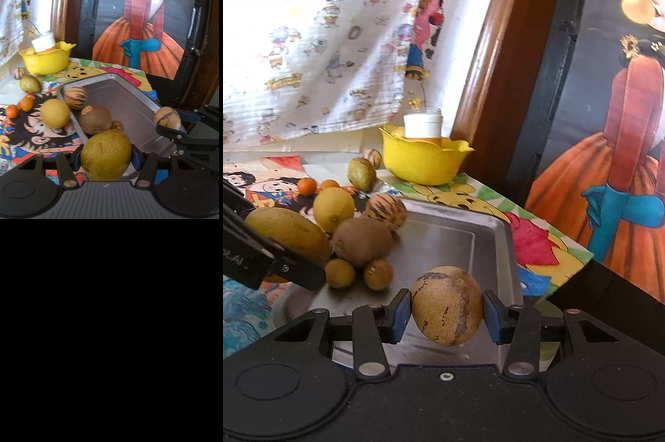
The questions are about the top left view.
Question: Does the surface at (74, 66) appear deeper in the image than the pear at pixel (105, 154)?
A) No
B) Yes
Answer: B) Yes

Question: What is the distance between the camera and the surface at (79, 13)?
A) 294 mm
B) 553 mm
Answer: B) 553 mm

Question: Distance of the surface at (79, 83) from the lens?
A) 180 mm
B) 345 mm
C) 1268 mm
D) 662 mm
Answer: B) 345 mm

Question: Could you estimate how far the surface at (20, 157) is from the camera?
A) 311 mm
B) 160 mm
Answer: B) 160 mm

